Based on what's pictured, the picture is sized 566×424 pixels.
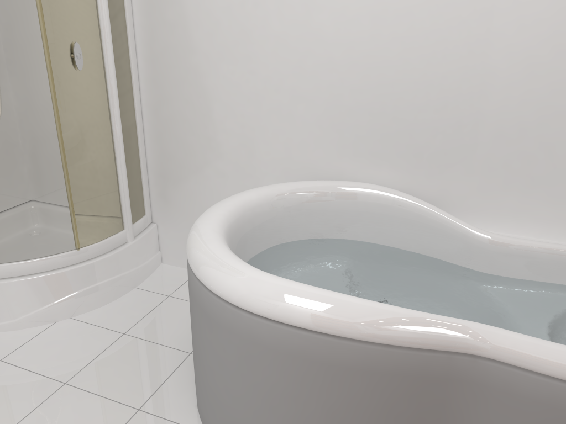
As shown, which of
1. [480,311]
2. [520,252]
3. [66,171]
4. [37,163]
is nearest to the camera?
[480,311]

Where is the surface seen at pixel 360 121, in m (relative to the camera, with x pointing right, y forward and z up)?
(0.32, 2.01, 0.37)

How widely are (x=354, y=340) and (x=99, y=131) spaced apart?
4.95 feet

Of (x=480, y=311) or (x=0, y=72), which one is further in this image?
(x=0, y=72)

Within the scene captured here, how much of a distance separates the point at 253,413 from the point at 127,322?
1.04 meters

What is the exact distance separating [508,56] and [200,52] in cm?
126

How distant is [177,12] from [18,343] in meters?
1.57

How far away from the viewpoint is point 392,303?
5.09 feet

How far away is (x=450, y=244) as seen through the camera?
1.81m

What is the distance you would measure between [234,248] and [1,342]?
45.3 inches

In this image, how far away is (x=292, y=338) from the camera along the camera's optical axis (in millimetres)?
1208

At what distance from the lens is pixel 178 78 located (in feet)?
7.44

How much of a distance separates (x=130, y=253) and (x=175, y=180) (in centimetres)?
42

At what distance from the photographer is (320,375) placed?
123 cm

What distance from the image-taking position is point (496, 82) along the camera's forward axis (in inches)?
69.9

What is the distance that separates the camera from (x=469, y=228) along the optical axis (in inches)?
69.4

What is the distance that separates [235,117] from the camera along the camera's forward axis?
7.30 feet

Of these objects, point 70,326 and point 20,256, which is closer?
point 70,326

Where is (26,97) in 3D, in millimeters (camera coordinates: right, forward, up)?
(-1388, 2655, 618)

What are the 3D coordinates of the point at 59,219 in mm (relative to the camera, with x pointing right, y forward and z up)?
(-1280, 2812, -43)

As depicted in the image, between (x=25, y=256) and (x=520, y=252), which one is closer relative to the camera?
(x=520, y=252)

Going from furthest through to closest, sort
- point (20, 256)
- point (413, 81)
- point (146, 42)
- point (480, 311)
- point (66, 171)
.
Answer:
point (20, 256) > point (146, 42) > point (66, 171) > point (413, 81) > point (480, 311)

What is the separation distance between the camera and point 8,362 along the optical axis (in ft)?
6.33
